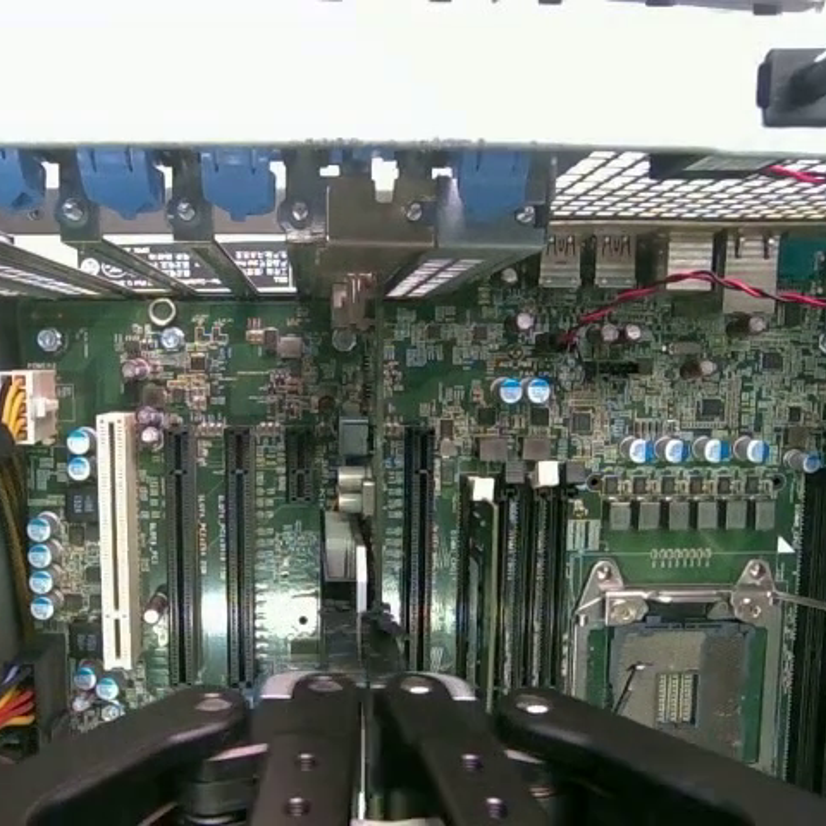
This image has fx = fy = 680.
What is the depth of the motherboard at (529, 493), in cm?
24.1
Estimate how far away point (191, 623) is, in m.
0.236
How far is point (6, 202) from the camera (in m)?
0.113
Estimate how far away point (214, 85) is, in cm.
7.8
